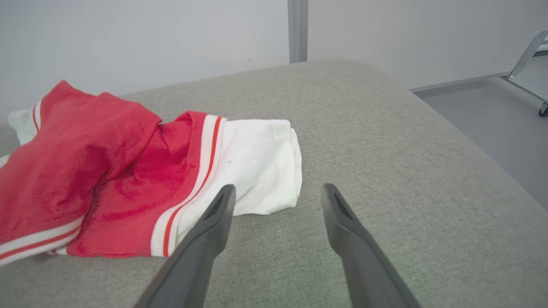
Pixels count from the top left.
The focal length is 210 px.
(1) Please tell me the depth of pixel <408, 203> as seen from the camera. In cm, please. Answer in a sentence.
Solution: The distance between the lens and pixel <408, 203> is 17.1 cm.
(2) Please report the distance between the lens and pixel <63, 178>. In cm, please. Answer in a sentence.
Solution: From the lens, pixel <63, 178> is about 14.1 cm away.
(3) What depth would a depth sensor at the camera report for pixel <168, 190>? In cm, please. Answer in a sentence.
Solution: The distance from the camera to pixel <168, 190> is 18.1 cm.
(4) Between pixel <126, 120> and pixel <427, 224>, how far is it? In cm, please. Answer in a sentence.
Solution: The direct distance between pixel <427, 224> and pixel <126, 120> works out to 25.4 cm.
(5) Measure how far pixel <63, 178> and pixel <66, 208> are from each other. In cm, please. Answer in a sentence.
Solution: The distance of pixel <63, 178> from pixel <66, 208> is about 2.2 cm.
